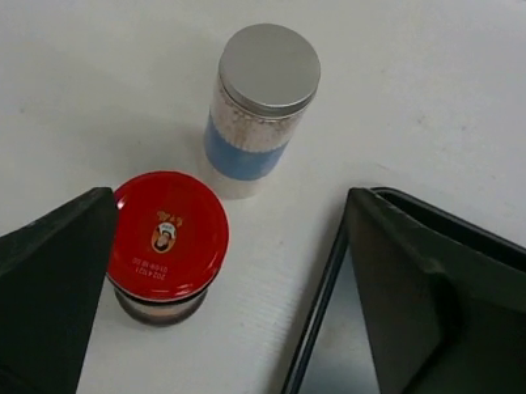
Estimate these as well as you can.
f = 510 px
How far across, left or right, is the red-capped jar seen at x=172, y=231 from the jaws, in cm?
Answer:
left 3.2
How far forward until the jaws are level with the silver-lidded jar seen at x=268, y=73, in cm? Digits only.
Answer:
13.1
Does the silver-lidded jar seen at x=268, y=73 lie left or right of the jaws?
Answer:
right
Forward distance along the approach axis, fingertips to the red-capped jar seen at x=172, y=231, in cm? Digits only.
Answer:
4.6
